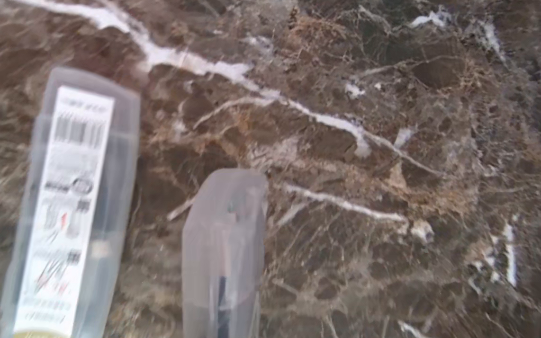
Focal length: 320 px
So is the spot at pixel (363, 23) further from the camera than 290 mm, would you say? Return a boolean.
false

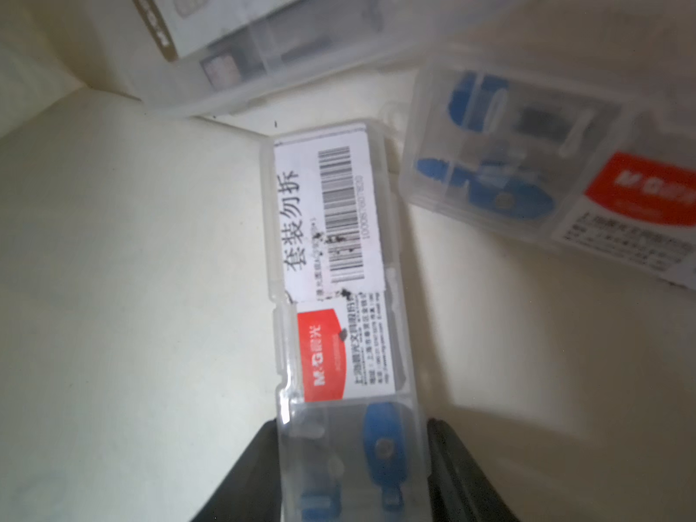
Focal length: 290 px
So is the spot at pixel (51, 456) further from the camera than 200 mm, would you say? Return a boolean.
false

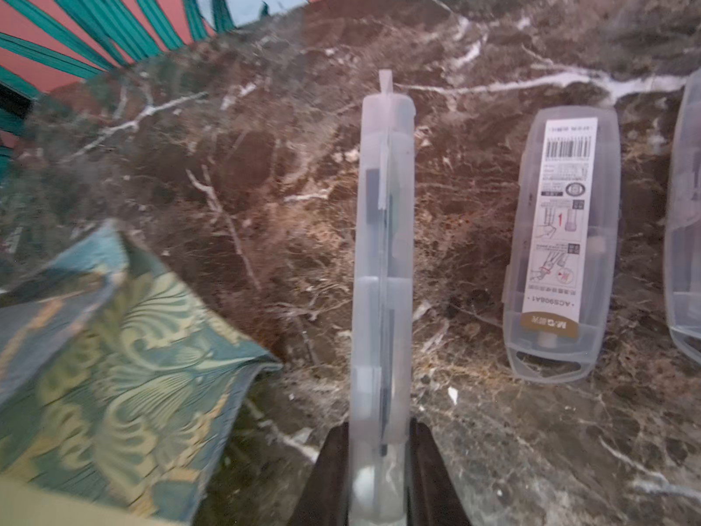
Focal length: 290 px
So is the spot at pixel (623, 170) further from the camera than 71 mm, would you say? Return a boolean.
true

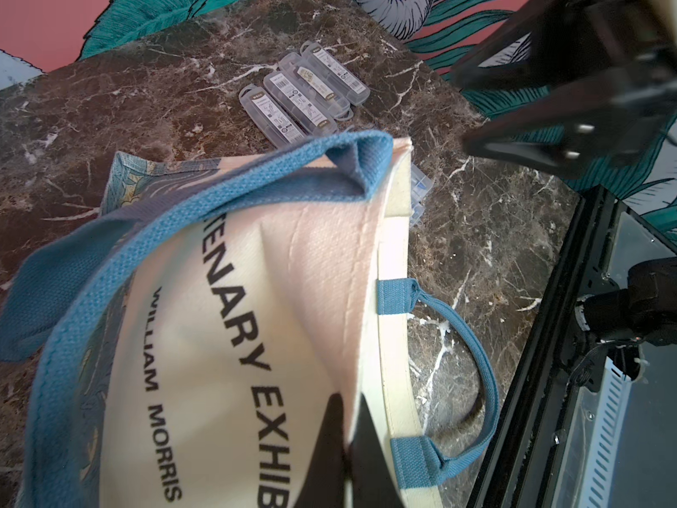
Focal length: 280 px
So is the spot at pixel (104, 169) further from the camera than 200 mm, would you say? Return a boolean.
true

